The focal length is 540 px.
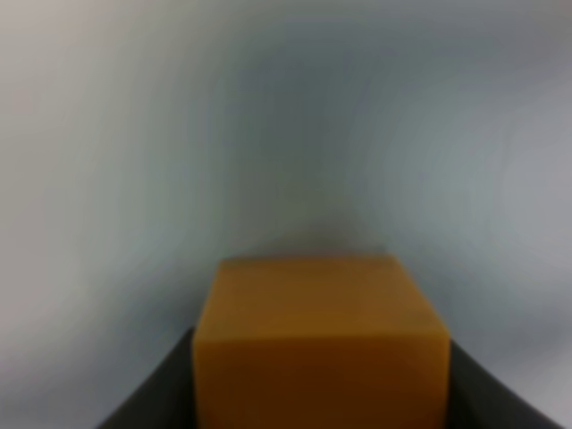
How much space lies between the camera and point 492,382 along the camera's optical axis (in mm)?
107

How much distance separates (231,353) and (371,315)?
2.7 centimetres

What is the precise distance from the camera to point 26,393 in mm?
129

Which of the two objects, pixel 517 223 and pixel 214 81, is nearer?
pixel 214 81

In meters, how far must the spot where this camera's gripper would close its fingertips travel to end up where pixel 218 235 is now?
0.032

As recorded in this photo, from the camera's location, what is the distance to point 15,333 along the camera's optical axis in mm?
123

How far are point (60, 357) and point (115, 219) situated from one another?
0.122 feet

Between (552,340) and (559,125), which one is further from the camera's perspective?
(552,340)

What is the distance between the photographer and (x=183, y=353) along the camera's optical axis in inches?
4.44

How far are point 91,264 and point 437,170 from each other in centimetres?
8.2

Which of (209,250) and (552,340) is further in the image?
(552,340)

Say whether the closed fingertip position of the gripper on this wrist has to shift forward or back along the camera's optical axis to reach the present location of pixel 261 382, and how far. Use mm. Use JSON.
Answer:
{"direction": "back", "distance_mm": 21}

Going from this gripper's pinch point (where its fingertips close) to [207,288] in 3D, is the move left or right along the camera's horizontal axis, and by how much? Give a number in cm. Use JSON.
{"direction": "left", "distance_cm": 2.2}

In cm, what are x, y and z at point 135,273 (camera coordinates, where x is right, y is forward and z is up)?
(-3.5, 12.4, -1.3)

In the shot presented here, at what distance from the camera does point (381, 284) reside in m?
0.118

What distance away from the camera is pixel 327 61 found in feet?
0.377

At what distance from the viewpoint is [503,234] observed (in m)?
0.139

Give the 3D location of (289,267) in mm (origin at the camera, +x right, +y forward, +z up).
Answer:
(0, 127, -12)

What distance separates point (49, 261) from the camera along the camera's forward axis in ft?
0.389

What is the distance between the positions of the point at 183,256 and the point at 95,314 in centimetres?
2.4

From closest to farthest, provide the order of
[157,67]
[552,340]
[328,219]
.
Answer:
[157,67], [328,219], [552,340]

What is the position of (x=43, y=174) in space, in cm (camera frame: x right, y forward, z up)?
(-5.0, 11.2, 0.8)

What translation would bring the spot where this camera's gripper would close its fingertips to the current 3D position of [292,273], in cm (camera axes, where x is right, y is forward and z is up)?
(-0.1, 0.4, 1.7)

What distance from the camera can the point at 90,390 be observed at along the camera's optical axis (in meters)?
0.093

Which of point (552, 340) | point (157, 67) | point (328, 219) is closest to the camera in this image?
point (157, 67)

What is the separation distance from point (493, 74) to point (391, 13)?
0.029m

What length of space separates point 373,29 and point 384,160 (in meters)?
0.029
